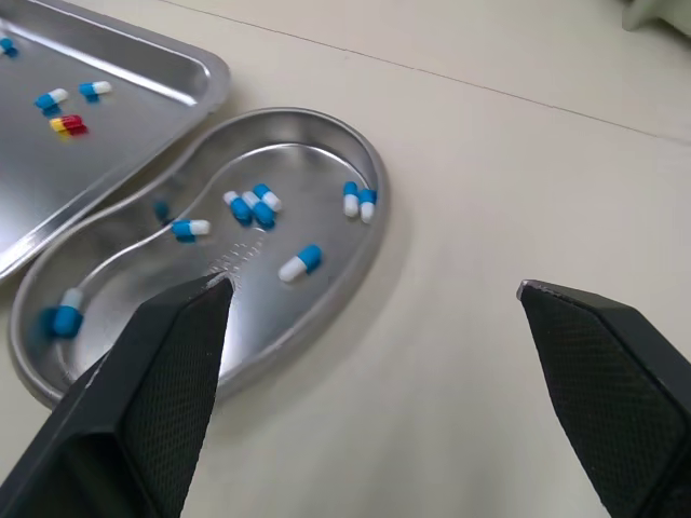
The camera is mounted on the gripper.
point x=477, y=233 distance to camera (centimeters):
20.4
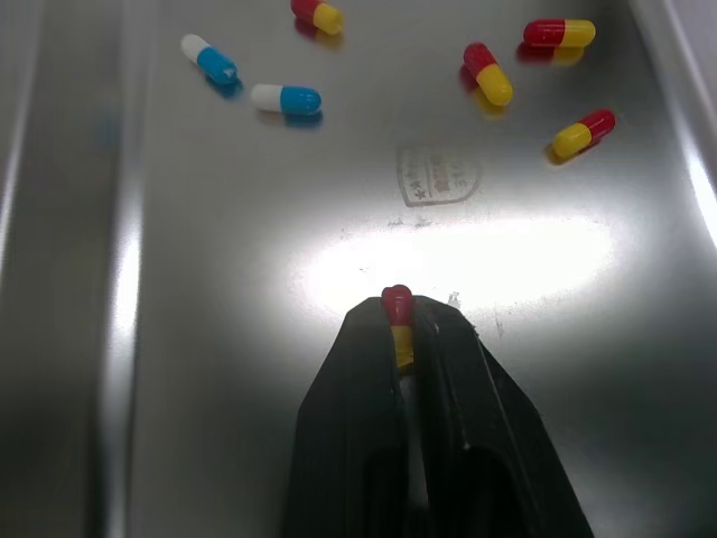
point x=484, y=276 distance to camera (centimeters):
11.3
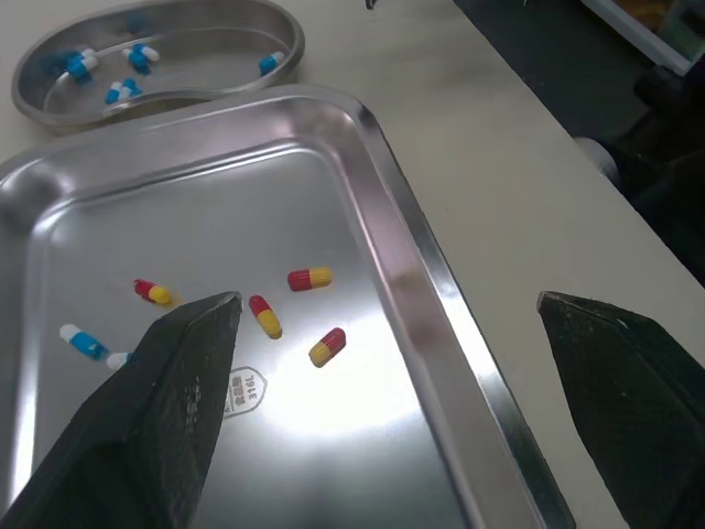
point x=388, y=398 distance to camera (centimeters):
17.8
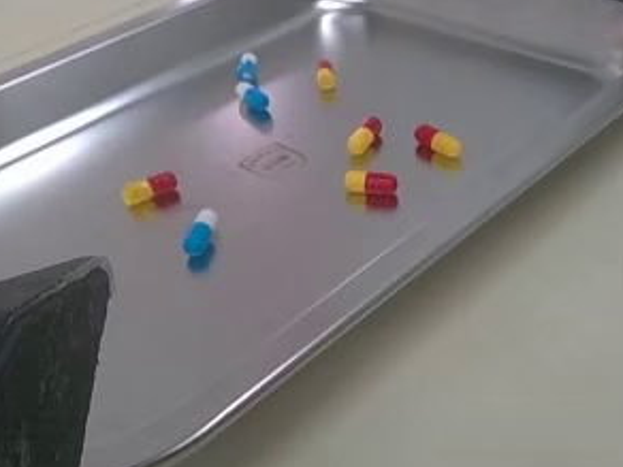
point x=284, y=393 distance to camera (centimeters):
21.4
